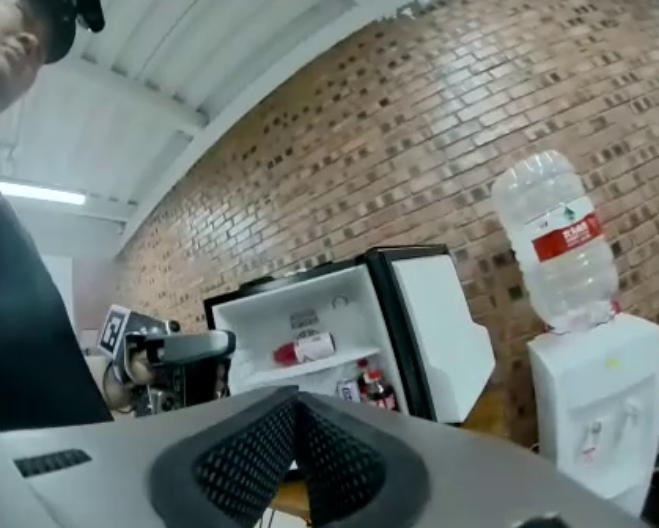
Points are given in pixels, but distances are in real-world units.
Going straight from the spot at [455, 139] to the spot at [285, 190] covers 81 cm.
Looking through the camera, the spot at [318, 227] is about 108 cm away.
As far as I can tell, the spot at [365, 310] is 73 cm from the camera.
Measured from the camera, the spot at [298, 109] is 117 cm away.
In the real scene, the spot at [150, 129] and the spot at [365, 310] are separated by 220 cm, point to point.
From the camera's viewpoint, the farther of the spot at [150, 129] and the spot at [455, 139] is the spot at [150, 129].
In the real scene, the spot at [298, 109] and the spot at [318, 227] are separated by 70 cm, point to point.
